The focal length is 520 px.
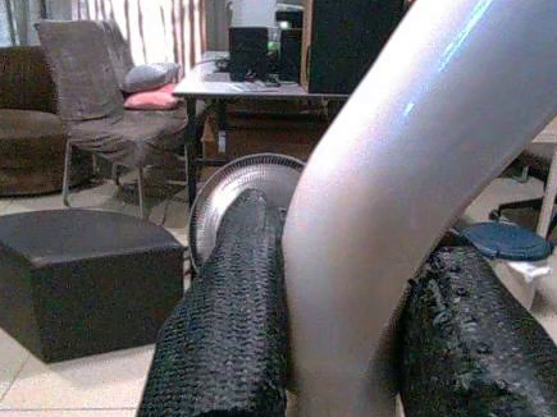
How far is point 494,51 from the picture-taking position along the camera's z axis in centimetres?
6.1

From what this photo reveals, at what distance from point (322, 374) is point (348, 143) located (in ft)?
0.110

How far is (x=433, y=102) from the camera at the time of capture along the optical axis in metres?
0.063

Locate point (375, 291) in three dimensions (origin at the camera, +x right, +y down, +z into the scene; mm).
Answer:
(13, 11, 70)

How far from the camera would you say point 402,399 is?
0.257 ft

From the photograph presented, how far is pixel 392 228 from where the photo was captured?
6.6 centimetres

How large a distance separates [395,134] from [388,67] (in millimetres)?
10

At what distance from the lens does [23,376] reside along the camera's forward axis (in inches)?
49.12

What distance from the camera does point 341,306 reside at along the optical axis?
0.233 ft

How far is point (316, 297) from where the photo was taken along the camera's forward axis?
7.2cm

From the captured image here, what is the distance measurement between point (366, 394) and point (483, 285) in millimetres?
24

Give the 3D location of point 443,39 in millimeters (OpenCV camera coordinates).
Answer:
(21, -21, 63)

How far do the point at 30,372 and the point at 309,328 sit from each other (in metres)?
1.378

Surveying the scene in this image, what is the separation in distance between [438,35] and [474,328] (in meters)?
0.037

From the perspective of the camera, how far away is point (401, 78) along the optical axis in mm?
66

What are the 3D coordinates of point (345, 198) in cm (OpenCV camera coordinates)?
(0.9, -0.1, 6.8)

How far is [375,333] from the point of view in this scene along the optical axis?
7.3 cm
